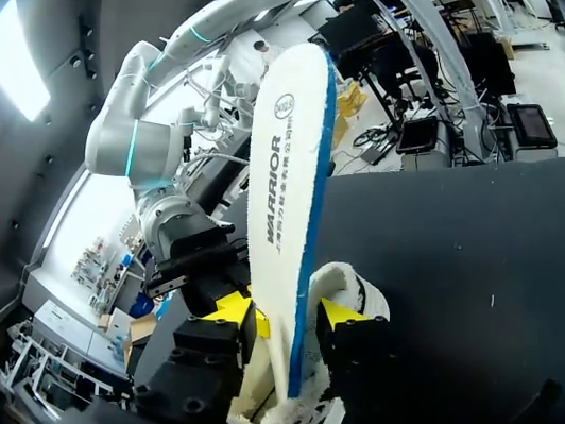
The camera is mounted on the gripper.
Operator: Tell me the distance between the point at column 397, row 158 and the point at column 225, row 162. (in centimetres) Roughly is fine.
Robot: Approximately 116cm.
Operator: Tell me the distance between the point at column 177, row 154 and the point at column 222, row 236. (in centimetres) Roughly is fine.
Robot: Approximately 17cm.
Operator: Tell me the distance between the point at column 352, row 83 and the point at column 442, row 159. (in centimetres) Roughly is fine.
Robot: Approximately 230cm.
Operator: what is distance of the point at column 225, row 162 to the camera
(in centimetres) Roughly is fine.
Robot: Approximately 130cm.
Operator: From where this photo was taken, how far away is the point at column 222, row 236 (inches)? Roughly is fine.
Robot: Approximately 9in.
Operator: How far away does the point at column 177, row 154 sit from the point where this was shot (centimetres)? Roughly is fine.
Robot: Approximately 31cm.
